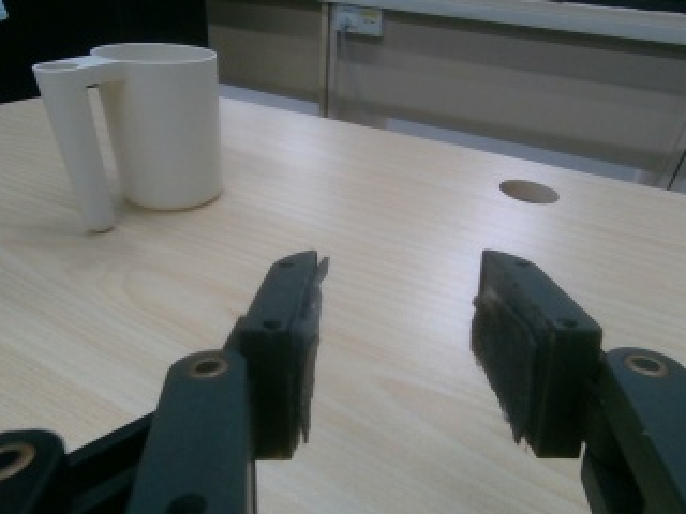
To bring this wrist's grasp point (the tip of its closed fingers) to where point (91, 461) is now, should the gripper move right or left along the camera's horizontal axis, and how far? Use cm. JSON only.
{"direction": "left", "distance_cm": 4.6}

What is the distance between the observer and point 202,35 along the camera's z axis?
126.0 cm

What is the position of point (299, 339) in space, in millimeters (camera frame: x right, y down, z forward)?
(-7, 14, 78)

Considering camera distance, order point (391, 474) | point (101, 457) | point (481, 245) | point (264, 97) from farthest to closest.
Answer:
point (264, 97) > point (481, 245) > point (391, 474) > point (101, 457)

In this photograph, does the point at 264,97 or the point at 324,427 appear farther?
the point at 264,97

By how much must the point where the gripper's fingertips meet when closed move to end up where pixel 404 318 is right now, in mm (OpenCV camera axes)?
(19, 23, 125)

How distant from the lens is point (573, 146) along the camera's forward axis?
1.360 meters

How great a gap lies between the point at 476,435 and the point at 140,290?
180 millimetres

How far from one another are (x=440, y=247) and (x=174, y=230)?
0.171 m

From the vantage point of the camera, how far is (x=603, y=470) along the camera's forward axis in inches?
2.69

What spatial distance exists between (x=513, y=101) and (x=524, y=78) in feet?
0.236

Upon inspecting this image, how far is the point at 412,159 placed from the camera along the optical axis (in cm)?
43.3

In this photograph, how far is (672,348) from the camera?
0.736 feet

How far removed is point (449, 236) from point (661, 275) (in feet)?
0.434

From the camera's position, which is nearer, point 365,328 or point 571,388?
point 571,388

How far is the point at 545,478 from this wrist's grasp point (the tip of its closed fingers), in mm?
107

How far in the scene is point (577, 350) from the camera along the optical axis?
71 millimetres

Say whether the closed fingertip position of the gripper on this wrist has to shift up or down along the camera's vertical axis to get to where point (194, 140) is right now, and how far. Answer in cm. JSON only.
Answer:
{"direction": "up", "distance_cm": 8.3}

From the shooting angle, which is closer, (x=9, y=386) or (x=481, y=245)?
(x=9, y=386)

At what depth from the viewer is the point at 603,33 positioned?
117.3 cm

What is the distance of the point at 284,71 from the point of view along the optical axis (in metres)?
1.682

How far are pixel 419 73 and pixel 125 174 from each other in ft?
4.391

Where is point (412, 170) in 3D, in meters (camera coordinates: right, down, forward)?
(0.062, -0.076, 0.408)

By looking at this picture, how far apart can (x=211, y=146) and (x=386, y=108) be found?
53.73 inches

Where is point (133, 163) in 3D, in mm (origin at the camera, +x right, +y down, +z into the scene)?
(-133, -59, 299)

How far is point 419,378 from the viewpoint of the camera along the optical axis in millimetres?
203

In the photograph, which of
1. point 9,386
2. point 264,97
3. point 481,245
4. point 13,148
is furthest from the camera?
point 264,97
